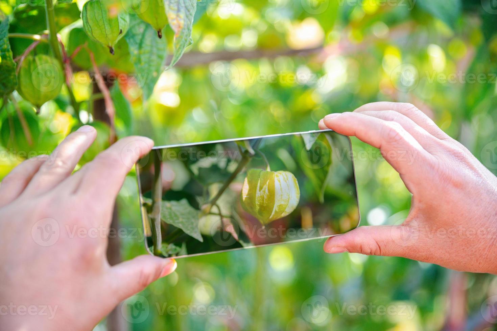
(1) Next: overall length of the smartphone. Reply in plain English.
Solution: Around 15.5 cm long.
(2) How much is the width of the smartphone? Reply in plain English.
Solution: 7.6 cm, roughly.
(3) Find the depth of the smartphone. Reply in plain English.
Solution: Close to 33.0 cm.
